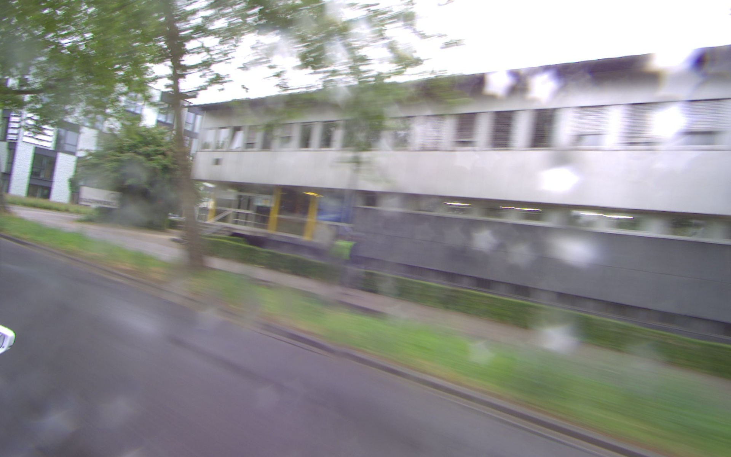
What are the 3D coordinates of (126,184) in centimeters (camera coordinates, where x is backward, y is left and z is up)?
(-2669, 1710, 374)

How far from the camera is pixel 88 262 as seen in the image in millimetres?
8679

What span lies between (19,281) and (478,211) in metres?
14.1

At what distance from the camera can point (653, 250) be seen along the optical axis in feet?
40.3

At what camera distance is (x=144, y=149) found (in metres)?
28.3

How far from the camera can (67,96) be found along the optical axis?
1815cm

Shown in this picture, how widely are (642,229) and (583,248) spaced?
6.28ft

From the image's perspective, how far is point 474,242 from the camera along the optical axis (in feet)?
50.8

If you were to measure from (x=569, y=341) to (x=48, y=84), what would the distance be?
23616 millimetres

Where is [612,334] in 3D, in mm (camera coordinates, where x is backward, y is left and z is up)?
(-8547, -5566, -2093)

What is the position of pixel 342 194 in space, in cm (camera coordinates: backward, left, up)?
(-1981, 128, 226)

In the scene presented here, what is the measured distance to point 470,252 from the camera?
15.5 m

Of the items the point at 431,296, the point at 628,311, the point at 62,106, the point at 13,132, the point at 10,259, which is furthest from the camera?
the point at 13,132

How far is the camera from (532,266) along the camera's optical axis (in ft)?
46.6

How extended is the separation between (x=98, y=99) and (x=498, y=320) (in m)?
24.8

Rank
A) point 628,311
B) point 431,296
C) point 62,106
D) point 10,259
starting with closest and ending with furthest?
point 10,259, point 431,296, point 628,311, point 62,106

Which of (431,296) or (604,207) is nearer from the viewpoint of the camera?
(431,296)

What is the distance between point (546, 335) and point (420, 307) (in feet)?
10.2

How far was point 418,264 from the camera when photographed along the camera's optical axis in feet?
55.0

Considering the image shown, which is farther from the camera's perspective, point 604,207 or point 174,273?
point 604,207

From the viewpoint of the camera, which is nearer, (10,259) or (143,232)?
(10,259)

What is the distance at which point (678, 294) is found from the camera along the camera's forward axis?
38.9 feet

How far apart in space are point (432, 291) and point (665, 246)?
7.91 metres
